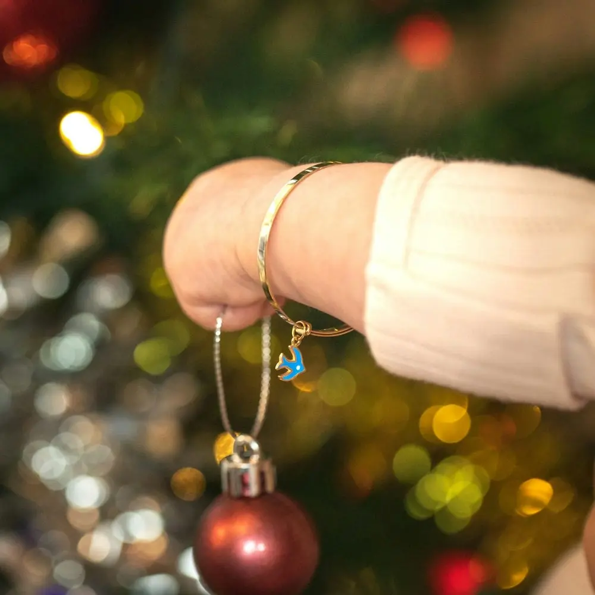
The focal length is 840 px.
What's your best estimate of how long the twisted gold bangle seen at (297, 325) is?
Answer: 5 centimeters
